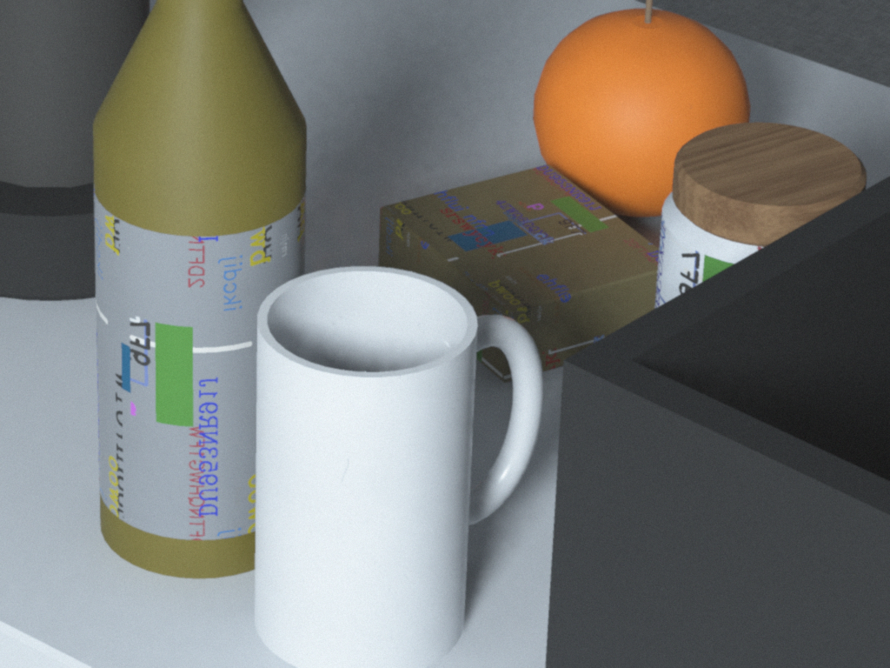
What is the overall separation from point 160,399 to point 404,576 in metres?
0.097

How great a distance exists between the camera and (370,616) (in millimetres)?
1070

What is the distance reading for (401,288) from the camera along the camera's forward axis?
1.082 meters

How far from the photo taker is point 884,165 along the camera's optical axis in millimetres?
1391

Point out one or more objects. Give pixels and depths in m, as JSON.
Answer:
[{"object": "mug", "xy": [375, 464], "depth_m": 1.042}]

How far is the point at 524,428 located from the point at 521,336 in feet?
0.117

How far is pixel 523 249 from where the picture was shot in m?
1.259

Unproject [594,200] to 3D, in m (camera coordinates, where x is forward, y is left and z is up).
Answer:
(1.293, -0.055, 0.049)

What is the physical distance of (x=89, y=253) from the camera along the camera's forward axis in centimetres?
126.4

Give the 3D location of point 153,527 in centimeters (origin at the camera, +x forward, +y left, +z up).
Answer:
(111.9, 9.3, -6.2)

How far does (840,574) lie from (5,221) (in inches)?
15.97

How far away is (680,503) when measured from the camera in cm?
100.5

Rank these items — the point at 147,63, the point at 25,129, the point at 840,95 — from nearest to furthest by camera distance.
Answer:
the point at 147,63, the point at 25,129, the point at 840,95

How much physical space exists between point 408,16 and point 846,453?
0.422 m

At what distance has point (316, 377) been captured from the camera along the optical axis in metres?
1.030

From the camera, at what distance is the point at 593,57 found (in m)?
1.308

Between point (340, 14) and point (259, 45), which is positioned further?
point (340, 14)

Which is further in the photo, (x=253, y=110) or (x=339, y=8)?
(x=339, y=8)
